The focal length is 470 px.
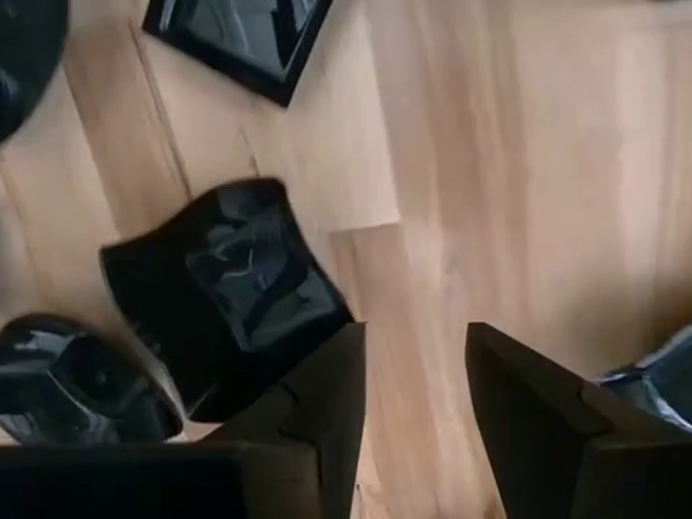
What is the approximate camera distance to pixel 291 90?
17.5cm

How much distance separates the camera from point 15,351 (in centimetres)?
23.8

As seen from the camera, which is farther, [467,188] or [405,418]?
[405,418]

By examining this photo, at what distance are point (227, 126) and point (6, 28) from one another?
8.5 cm

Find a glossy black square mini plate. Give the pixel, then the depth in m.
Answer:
[228,290], 0.201 m

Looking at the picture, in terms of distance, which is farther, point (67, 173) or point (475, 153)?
point (67, 173)

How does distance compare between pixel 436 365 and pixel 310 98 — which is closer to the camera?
pixel 310 98

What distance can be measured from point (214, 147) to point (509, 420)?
16.8 centimetres

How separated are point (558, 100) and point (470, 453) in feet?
0.540

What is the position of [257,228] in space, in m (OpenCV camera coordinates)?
(-0.036, -0.013, 0.192)

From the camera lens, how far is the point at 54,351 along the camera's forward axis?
0.239 m

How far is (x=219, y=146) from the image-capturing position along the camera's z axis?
0.663ft

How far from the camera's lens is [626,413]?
0.061m

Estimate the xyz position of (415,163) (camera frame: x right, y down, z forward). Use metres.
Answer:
(0.029, -0.039, 0.188)

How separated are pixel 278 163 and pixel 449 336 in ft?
0.349

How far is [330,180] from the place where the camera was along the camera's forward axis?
19.7 centimetres

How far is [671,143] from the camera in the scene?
0.166m

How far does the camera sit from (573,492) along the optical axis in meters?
0.058
